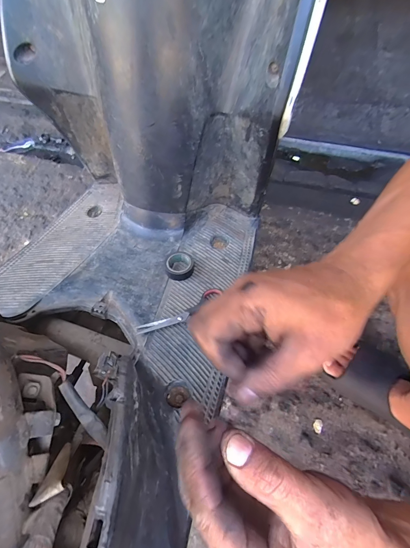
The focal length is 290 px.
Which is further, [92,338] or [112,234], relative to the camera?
[112,234]

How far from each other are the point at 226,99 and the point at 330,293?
0.307 meters

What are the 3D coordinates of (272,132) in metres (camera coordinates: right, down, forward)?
(0.076, -0.164, 0.340)

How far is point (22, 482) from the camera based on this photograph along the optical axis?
15.9 cm

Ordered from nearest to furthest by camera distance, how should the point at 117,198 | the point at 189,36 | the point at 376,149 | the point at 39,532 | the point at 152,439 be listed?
the point at 39,532 → the point at 152,439 → the point at 189,36 → the point at 117,198 → the point at 376,149

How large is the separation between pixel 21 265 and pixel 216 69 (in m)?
0.418

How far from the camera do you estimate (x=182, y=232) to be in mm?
503

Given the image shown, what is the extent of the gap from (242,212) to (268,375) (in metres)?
0.380

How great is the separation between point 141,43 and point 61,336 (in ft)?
1.296

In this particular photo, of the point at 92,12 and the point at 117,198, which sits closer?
the point at 92,12

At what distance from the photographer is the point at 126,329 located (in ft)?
1.326

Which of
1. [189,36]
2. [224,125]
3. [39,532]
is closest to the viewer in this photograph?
[39,532]

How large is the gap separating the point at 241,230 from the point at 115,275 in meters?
0.230

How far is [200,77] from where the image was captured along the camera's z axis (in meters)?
0.355

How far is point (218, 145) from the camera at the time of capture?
439mm

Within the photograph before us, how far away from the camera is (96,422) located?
0.703 feet

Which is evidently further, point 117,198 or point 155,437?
point 117,198

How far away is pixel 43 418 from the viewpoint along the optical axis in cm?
17.7

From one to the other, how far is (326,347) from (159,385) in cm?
21.6

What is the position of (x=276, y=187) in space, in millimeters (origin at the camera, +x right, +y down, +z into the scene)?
(213, -269, 911)

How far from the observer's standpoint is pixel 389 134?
36.72 inches

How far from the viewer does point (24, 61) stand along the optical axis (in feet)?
1.249

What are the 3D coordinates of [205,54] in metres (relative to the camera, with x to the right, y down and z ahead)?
(-0.001, -0.260, 0.338)
